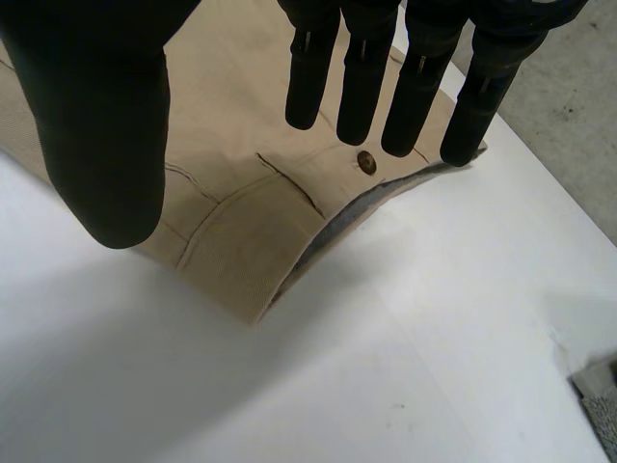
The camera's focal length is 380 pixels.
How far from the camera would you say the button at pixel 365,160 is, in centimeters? 27.5 cm or so.
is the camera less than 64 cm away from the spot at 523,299 Yes.
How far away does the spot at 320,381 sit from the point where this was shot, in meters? It's 0.178 m away.
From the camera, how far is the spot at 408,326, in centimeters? 22.6 cm.
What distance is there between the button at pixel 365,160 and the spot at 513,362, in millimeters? It's about 173 mm.
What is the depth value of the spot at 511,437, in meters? Depth: 0.219 m.
